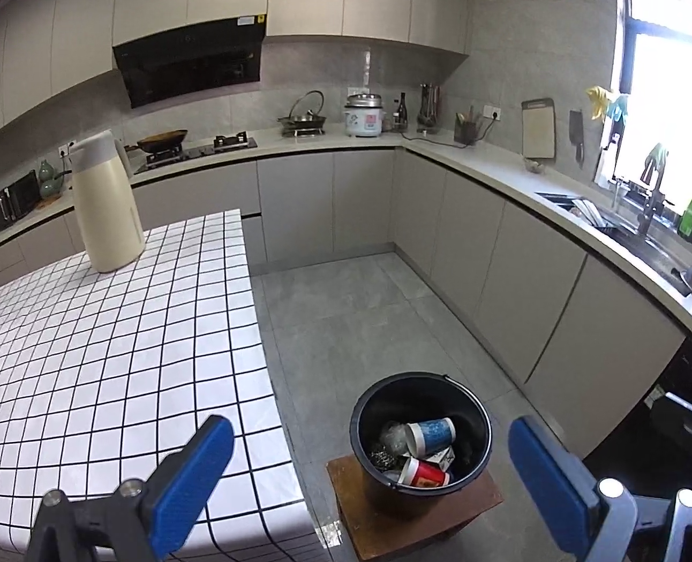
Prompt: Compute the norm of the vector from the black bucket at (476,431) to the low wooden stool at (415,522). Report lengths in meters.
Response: 0.250

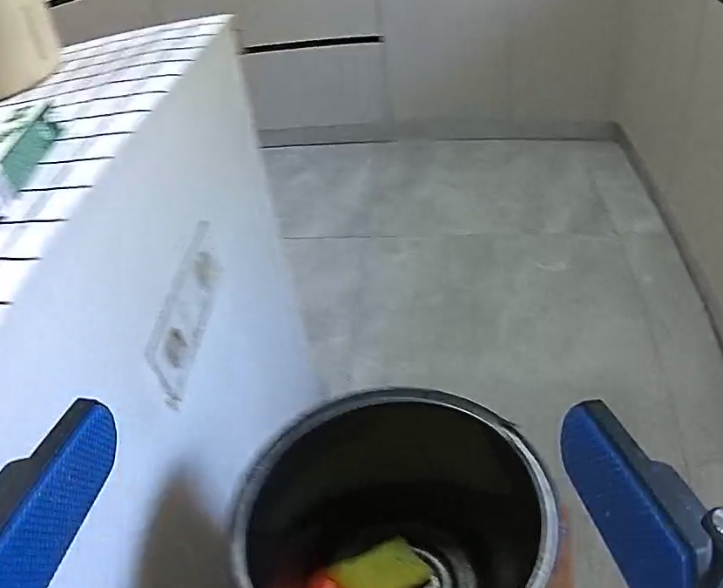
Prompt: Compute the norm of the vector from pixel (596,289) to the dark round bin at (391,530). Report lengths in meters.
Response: 1.046

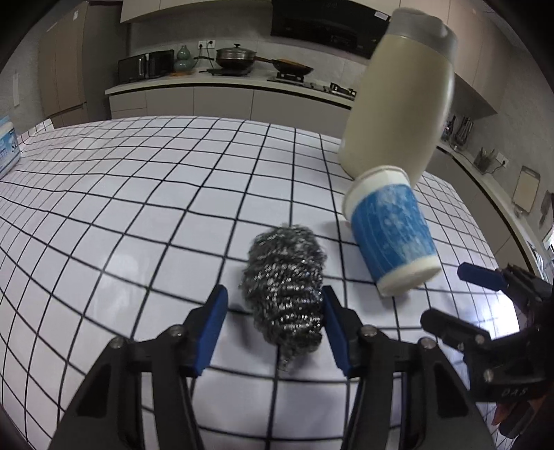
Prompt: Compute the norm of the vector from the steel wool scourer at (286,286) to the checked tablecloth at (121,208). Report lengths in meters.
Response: 0.173

